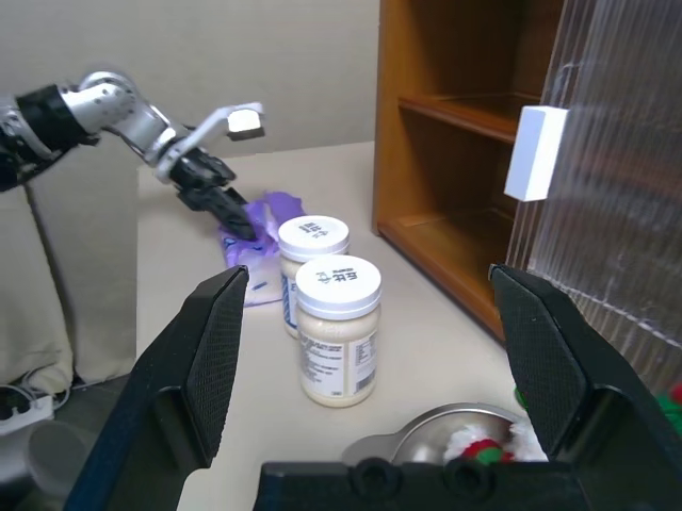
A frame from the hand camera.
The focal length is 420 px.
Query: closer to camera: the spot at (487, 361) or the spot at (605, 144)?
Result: The spot at (605, 144).
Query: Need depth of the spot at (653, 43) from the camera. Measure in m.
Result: Around 0.186 m.
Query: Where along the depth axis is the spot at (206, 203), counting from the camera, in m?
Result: Around 0.425 m.
